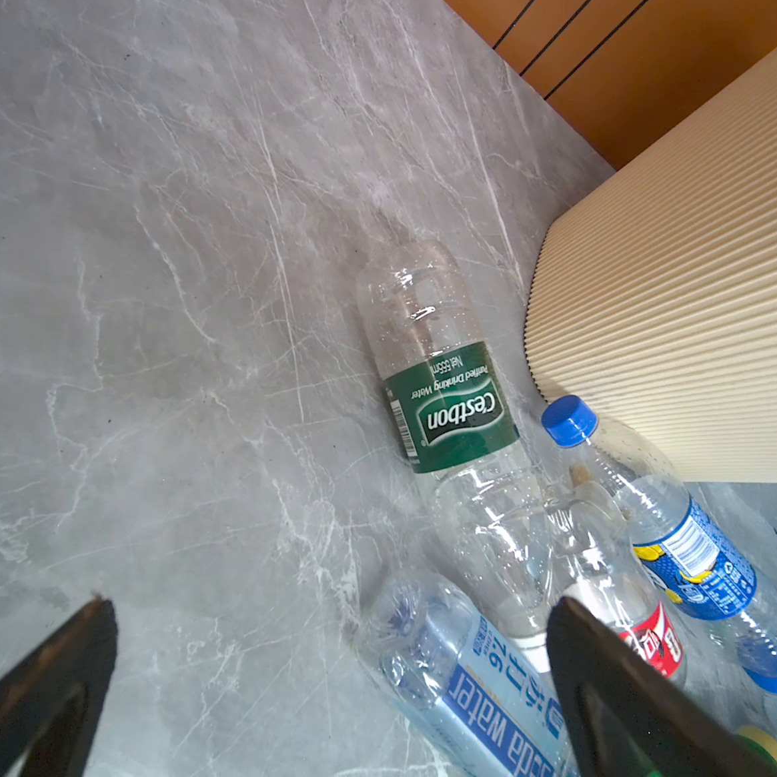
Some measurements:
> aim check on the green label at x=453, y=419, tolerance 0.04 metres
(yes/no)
No
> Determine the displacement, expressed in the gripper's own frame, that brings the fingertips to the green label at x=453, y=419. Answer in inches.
In the end effector's own frame, reaching the green label at x=453, y=419 takes a move of 2.6 inches right, 1.7 inches down and 5.6 inches forward.
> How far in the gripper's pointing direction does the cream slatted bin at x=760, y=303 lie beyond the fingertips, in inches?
6.0 inches more.
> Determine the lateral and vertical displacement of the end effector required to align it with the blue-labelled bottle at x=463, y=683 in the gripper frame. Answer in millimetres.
Move the gripper 60 millimetres right and 121 millimetres down.
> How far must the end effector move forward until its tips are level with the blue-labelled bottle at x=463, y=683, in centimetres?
Approximately 5.9 centimetres.
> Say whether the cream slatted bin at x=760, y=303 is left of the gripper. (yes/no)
No
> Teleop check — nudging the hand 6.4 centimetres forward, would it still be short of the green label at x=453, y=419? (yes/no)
Yes
